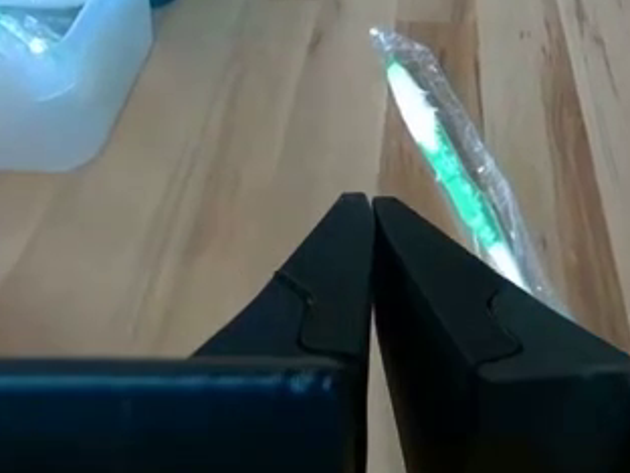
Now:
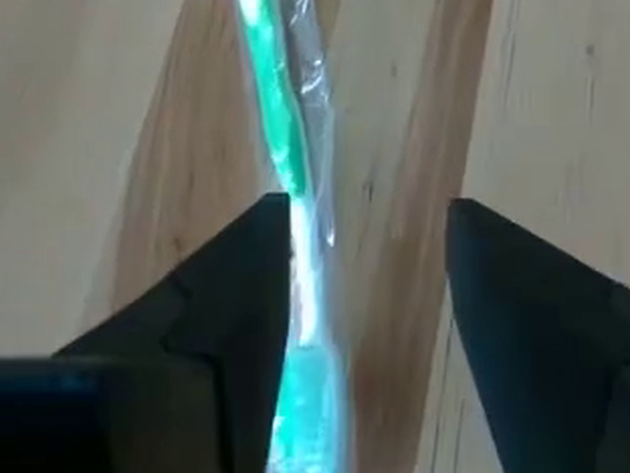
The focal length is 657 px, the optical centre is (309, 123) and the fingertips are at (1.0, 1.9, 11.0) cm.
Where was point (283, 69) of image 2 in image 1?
[463, 170]
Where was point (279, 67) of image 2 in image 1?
[459, 170]
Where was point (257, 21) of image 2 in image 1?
[437, 149]
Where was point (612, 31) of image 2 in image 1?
out of view
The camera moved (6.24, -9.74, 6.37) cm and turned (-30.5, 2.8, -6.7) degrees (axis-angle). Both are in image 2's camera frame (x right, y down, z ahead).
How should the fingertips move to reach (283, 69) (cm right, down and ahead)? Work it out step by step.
Same point in image 1: (463, 170)
Lens distortion: small
Without the rotation = (463, 170) rotated by (30.5, -2.8, 6.7) degrees = (458, -182)
Disparity in y = -182 − 69 = -251 px
Pixels from centre = -182 − 123 = -305 px
Depth = (focal length × move down − pixels from centre × move ahead) ÷ disparity = (657 × (-9.74) − (-305) × 6.37) ÷ (-251) = (-6399.18 − (-1942.85)) ÷ (-251) = -4456.33 ÷ (-251) = 17.8 cm
Right of the camera = (x − centre x) × depth ÷ focal length = (283 − 309) × 17.8 ÷ 657 = -0.7 cm
Down from the camera = (y − centre y) × depth ÷ focal length = (69 − 123) × 17.8 ÷ 657 = -1.5 cm
Offset = (right, down, depth) − fingertips = (-0.7, -1.5, 17.8) − (1.0, 1.9, 11.0) = (-1.7, -3.4, 6.8) cm
Would closing now pinch that exact spot? no
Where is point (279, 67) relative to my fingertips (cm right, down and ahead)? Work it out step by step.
Same point in image 1: (459, 170)
Lens distortion: small
Without the rotation = (459, 170) rotated by (30.5, -2.8, 6.7) degrees = (454, -183)
Disparity in y = -183 − 67 = -250 px
Pixels from centre = -183 − 123 = -306 px
Depth = (focal length × move down − pixels from centre × move ahead) ÷ disparity = (657 × (-9.74) − (-306) × 6.37) ÷ (-250) = (-6399.18 − (-1949.22)) ÷ (-250) = -4449.96 ÷ (-250) = 17.8 cm
Right of the camera = (x − centre x) × depth ÷ focal length = (279 − 309) × 17.8 ÷ 657 = -0.8 cm
Down from the camera = (y − centre y) × depth ÷ focal length = (67 − 123) × 17.8 ÷ 657 = -1.5 cm
Offset = (right, down, depth) − fingertips = (-0.8, -1.5, 17.8) − (1.0, 1.9, 11.0) = (-1.8, -3.4, 6.8) cm
Would closing now pinch that exact spot? no
